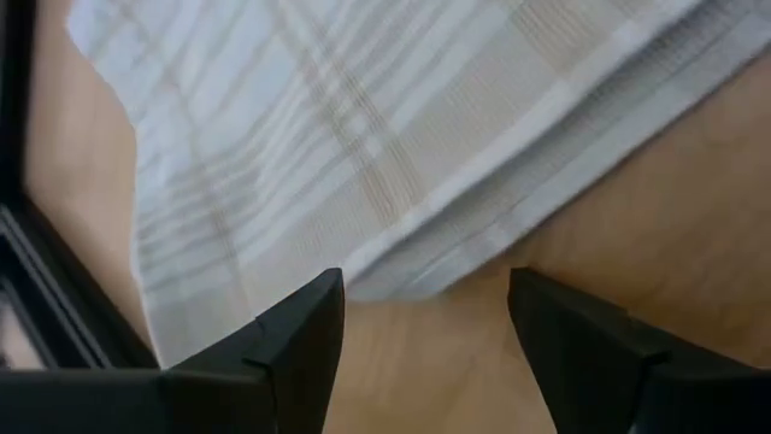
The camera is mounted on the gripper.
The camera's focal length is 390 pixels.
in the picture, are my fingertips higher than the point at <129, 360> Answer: yes
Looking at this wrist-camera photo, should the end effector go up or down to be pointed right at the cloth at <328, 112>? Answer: up
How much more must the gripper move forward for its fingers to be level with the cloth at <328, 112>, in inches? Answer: 2
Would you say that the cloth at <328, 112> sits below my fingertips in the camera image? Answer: no
